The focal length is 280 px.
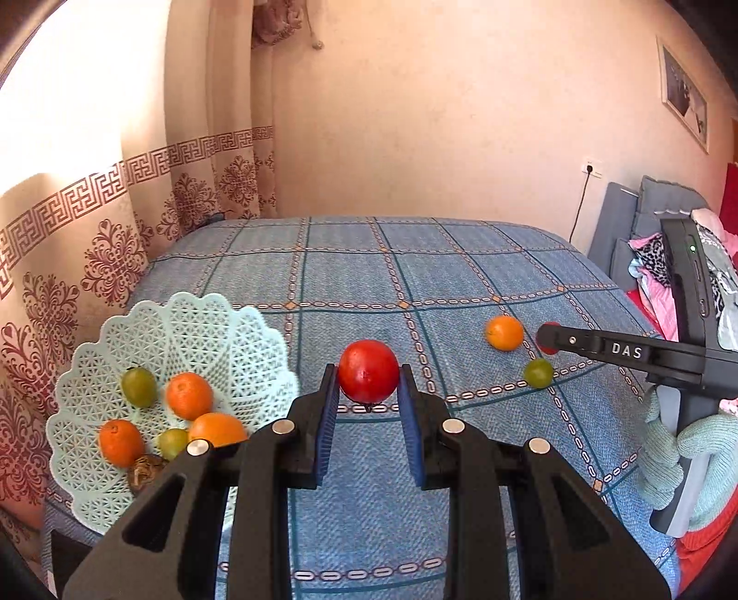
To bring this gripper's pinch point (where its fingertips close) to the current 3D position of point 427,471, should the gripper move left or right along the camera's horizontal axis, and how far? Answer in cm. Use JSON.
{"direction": "right", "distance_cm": 1.7}

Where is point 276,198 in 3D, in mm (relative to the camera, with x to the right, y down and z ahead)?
(-375, -434, 1088)

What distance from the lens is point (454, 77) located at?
2.714ft

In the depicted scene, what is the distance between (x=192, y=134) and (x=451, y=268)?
0.570 metres

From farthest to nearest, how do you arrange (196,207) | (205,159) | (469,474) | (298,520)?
1. (196,207)
2. (205,159)
3. (298,520)
4. (469,474)

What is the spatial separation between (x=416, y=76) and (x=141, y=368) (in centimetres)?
119.8

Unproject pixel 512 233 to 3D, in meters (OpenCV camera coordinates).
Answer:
(0.303, -0.144, 0.522)

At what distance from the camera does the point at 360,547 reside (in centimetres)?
12.7

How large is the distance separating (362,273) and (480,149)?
1.003 metres

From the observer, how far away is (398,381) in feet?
0.392

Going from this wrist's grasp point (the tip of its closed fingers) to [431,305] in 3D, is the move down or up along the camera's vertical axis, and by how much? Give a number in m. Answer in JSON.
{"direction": "up", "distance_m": 0.031}

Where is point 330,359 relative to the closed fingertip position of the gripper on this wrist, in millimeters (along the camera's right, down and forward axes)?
(-32, 16, 122)

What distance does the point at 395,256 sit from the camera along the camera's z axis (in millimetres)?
412

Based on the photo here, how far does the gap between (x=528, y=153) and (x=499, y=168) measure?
18.0 centimetres

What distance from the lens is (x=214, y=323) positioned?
0.228 m

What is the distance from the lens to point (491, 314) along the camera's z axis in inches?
12.60

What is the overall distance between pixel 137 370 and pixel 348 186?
1057 millimetres

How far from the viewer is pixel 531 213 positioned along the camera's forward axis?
3.822 ft

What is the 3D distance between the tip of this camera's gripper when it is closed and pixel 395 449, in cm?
9.7

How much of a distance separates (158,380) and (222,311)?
0.311ft

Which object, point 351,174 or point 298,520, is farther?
point 351,174

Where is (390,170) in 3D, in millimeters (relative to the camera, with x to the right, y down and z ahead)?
(100, -532, 1054)

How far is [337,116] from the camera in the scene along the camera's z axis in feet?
2.996

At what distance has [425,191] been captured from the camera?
1.109m

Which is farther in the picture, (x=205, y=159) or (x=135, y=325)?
(x=205, y=159)

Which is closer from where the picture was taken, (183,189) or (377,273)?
(377,273)

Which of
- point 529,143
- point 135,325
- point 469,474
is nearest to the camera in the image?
point 469,474
